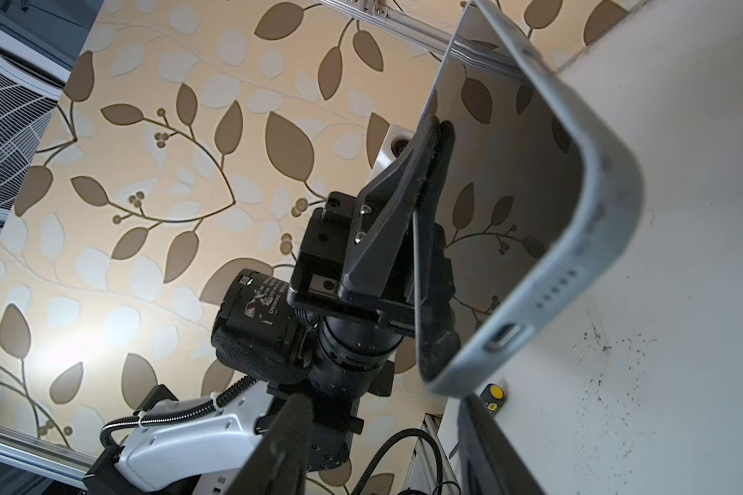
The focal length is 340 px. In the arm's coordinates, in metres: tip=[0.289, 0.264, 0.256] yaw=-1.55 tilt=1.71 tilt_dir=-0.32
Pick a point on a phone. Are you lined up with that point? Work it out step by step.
Phone: at (513, 204)
Going straight down, the gripper lands: right of the picture
Error right in the picture ~ 0.063 m, ignoring height (the point only appears left of the landing spot because of the viewpoint)
Error up in the picture ~ -0.015 m
Picture right, in the arm's axes = (cos(yaw), sin(yaw)) = (cos(-1.55), sin(-1.55)) = (0.021, -1.000)
Picture up, in the arm's axes = (-sin(yaw), cos(yaw)) = (1.000, 0.021)
Move = error right * picture right + error up * picture up = 0.063 * (0.021, -1.000) + (-0.015) * (1.000, 0.021) = (-0.014, -0.063) m
New position = tip + move = (0.289, 0.264) + (-0.014, -0.063) = (0.275, 0.201) m
Distance to move = sqrt((-0.014)**2 + (-0.063)**2) = 0.065 m
Lined up (within 0.02 m)? 0.065 >= 0.02, so no
